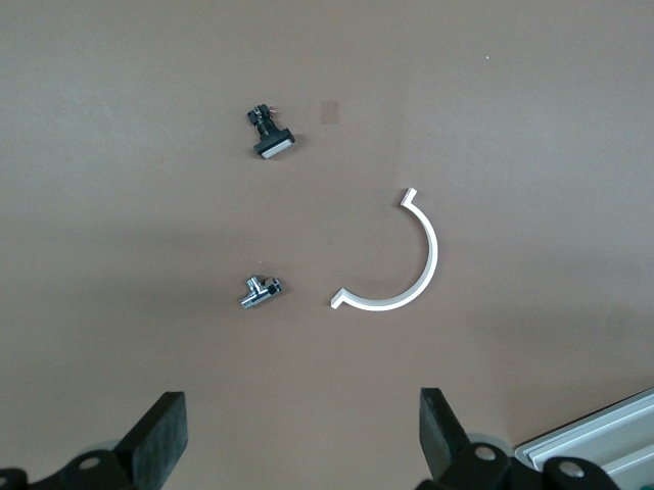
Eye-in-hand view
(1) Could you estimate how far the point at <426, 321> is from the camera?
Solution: 56.9 cm
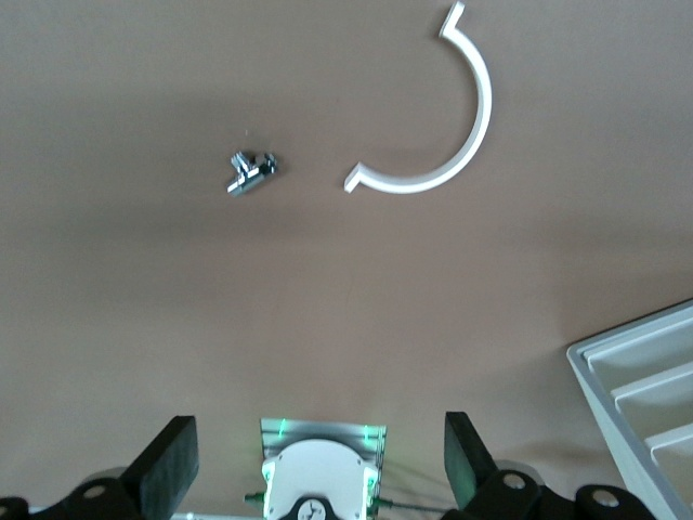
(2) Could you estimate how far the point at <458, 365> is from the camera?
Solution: 57.3 cm
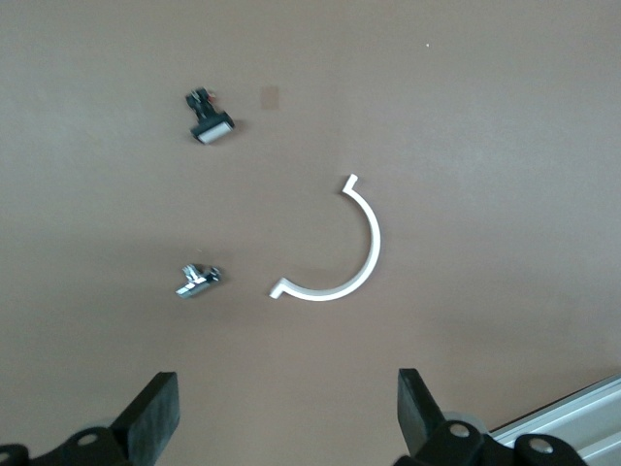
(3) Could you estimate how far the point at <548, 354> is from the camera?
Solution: 53.5 cm
